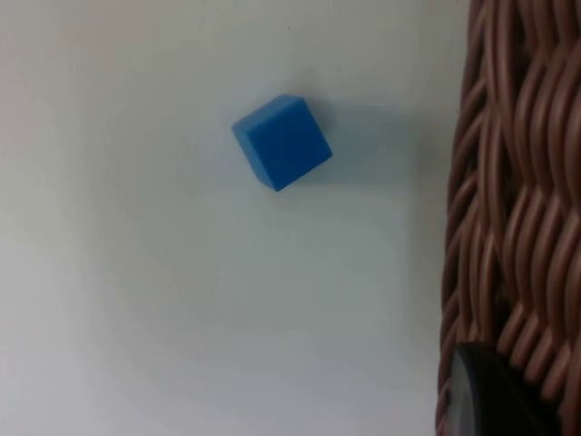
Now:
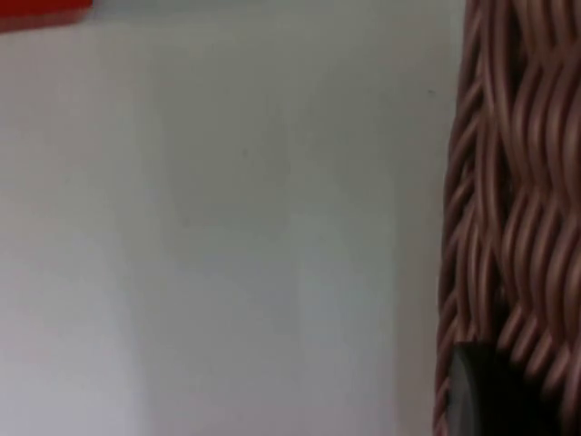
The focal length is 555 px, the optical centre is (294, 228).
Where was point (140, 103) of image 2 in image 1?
out of view
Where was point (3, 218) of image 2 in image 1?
out of view
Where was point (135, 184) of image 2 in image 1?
out of view
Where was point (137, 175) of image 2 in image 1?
out of view
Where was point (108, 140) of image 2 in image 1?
out of view
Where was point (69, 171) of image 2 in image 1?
out of view
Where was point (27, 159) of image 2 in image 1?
out of view
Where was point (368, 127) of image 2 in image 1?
out of view
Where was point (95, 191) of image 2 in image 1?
out of view
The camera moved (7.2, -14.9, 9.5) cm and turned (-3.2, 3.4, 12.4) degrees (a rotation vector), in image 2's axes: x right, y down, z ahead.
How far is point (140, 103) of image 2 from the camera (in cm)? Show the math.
Match in image 1: out of view, so can't triangulate
Depth by eye ≈ 16.7 cm
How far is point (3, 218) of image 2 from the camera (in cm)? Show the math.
Match in image 1: out of view, so can't triangulate
Depth by eye ≈ 15.6 cm
